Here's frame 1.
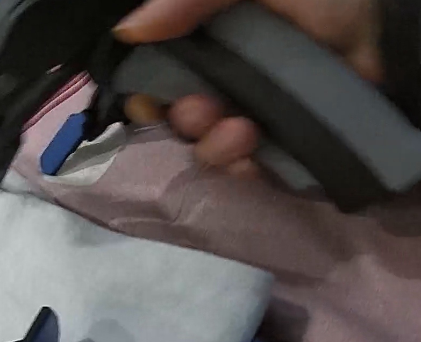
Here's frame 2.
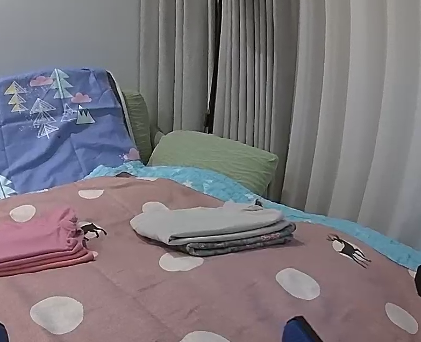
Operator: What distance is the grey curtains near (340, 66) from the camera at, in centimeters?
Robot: 108.3
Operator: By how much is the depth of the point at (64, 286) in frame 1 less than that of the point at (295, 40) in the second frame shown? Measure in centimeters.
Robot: 103.0
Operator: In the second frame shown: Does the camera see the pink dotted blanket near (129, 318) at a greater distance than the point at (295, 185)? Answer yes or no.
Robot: No
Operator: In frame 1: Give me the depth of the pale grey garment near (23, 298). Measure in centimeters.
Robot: 13.6
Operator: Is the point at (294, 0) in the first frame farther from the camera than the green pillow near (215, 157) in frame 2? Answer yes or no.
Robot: No
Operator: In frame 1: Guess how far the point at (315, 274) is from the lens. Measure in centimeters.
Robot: 12.0
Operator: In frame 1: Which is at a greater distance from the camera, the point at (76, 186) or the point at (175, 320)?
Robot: point at (76, 186)
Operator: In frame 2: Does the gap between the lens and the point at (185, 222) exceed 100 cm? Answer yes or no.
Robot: No
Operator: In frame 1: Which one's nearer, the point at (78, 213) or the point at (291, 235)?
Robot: point at (291, 235)
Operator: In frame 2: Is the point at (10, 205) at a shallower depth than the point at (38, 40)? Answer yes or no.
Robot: Yes
